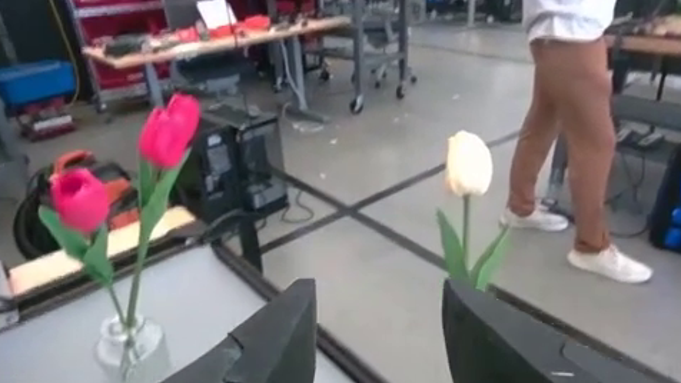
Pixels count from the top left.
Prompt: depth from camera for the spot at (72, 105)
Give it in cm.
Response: 418.4 cm.

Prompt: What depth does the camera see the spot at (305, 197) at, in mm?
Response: Close to 2692 mm.

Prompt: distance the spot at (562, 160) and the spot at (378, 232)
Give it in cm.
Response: ~119.4 cm

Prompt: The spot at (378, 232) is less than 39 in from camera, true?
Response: no

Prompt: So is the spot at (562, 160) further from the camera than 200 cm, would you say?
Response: yes

